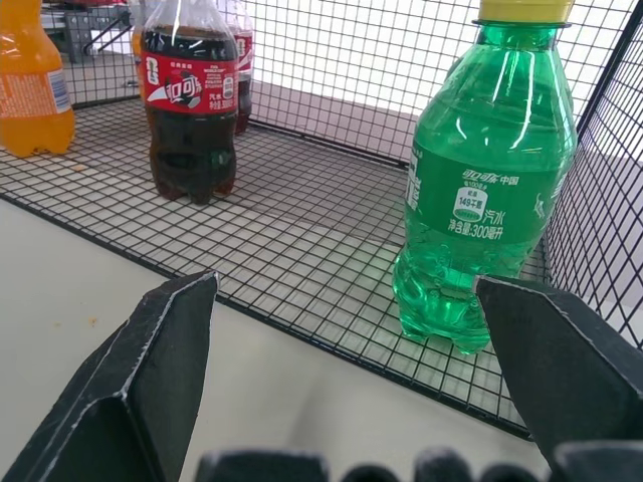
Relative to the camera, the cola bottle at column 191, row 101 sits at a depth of 267 mm.
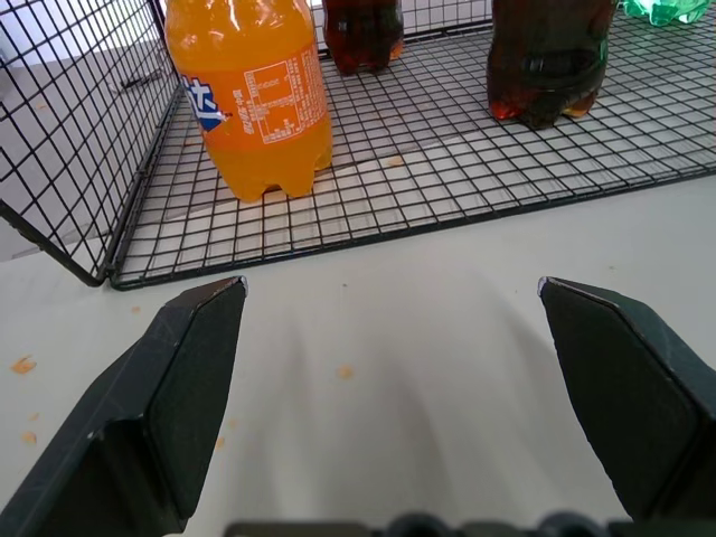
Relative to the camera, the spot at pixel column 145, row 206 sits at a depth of 240 mm.
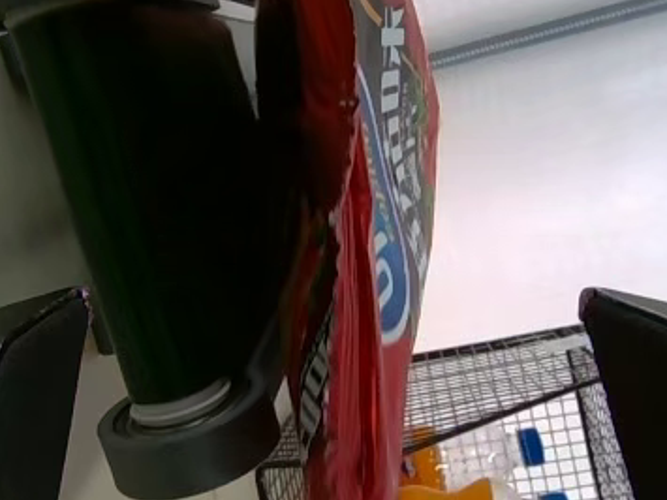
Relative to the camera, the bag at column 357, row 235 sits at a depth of 99 mm.
